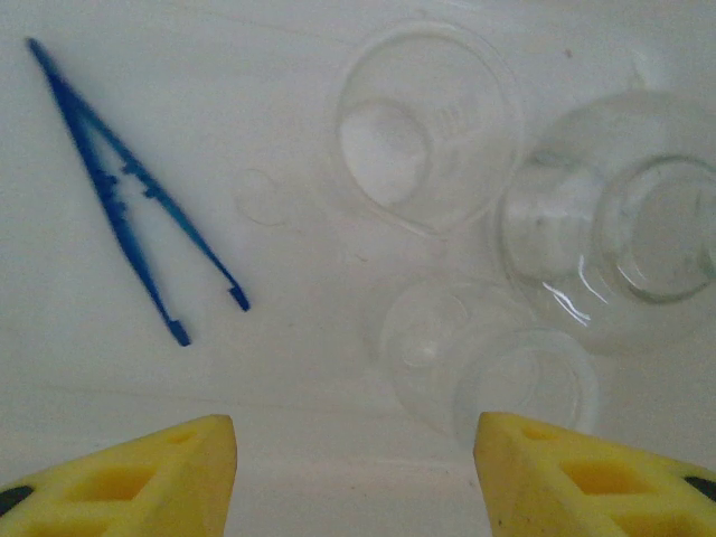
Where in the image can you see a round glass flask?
[627, 236]

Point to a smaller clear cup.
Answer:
[493, 357]

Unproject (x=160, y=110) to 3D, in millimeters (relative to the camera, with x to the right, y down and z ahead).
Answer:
(-65, -54, 149)

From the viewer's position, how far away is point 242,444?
17.0 cm

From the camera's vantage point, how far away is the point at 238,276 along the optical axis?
0.16m

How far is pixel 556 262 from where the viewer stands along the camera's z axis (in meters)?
0.18

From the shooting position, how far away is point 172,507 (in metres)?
0.06

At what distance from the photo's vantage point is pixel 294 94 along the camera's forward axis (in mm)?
155

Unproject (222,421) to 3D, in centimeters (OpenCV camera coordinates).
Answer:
(-2.5, 2.9, 8.5)

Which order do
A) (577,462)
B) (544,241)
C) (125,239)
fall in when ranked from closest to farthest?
(577,462), (125,239), (544,241)

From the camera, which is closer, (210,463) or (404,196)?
(210,463)

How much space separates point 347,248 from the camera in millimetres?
164

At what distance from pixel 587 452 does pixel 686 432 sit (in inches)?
7.08

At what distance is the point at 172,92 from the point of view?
0.15 meters

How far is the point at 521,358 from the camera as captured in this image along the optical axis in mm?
181

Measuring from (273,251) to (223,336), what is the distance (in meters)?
0.04

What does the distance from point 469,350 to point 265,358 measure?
8.1 cm

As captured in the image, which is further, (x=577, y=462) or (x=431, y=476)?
(x=431, y=476)
